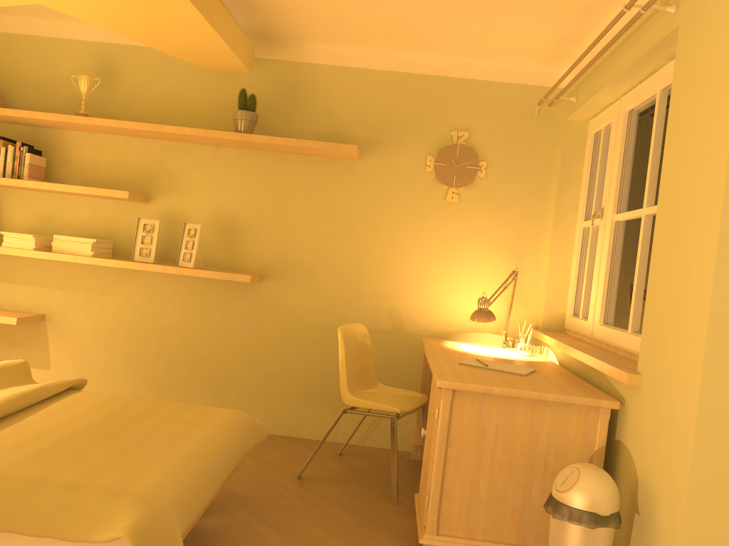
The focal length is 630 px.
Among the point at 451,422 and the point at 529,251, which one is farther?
the point at 529,251

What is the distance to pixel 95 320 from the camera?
395cm

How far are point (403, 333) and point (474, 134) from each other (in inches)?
50.6

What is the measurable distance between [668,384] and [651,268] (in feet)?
1.47

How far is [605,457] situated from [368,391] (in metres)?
1.34

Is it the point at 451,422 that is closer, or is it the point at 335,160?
the point at 451,422

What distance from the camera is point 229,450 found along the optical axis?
92.7 inches

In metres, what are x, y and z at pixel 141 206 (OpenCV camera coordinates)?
(-1.39, -0.41, 3.92)

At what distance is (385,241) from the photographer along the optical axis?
3.86 meters

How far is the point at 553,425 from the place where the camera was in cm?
238

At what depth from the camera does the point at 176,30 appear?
3.10 m

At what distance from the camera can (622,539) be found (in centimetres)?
224

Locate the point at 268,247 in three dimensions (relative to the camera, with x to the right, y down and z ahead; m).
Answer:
(-0.59, -0.16, 3.89)

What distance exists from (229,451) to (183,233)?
1.76 m

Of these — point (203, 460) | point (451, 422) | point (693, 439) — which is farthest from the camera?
point (451, 422)

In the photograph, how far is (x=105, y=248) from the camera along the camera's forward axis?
378 centimetres

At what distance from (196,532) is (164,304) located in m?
1.77

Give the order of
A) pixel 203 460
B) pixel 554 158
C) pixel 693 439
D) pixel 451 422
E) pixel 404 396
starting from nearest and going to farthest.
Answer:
pixel 693 439, pixel 203 460, pixel 451 422, pixel 404 396, pixel 554 158

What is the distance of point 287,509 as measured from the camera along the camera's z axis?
279cm

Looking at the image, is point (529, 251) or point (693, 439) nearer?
point (693, 439)

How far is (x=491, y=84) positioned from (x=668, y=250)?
201 centimetres

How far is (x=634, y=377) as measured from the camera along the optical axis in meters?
2.24

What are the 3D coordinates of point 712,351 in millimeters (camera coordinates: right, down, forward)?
(1003, 227, 1822)
